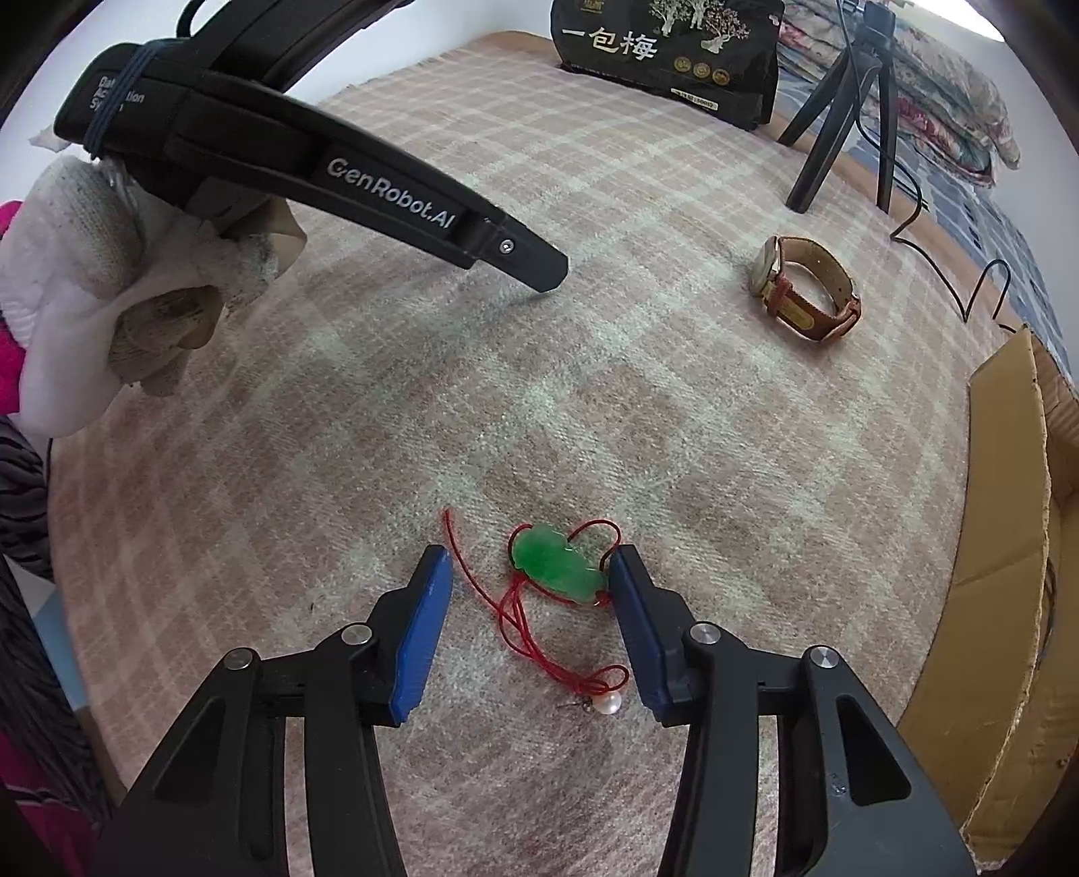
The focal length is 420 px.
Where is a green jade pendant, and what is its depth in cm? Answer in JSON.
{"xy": [545, 555], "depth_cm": 12.2}
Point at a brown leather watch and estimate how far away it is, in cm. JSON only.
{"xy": [769, 285], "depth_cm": 15.1}
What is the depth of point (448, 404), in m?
0.145
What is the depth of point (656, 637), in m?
0.078
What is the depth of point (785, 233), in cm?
18.4
